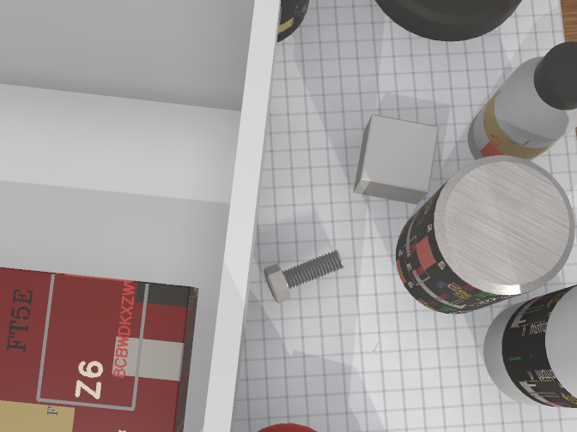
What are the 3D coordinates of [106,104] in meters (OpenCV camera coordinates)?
(-0.107, -0.066, 0.567)

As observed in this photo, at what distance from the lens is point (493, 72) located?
0.585 metres

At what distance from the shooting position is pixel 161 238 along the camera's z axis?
0.554 meters

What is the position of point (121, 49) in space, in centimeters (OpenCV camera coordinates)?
(-8.4, -8.4, 48.4)

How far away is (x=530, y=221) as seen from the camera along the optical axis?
17.47 inches

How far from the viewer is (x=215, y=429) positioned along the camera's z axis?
0.325 meters

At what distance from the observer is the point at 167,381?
447 mm

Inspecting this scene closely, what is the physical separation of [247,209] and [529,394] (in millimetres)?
236

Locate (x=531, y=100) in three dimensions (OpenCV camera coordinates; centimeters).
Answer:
(11.9, -5.7, 47.5)

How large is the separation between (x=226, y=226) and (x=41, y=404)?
0.160 meters

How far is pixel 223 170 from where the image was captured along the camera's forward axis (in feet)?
1.848

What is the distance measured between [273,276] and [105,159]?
12.2cm

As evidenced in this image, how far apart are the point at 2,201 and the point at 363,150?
0.691ft

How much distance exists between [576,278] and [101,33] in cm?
30.5

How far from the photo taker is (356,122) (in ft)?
1.887

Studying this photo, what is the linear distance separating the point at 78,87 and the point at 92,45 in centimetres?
7.9

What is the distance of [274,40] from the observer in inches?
13.81

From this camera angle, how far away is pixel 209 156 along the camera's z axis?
0.564 metres
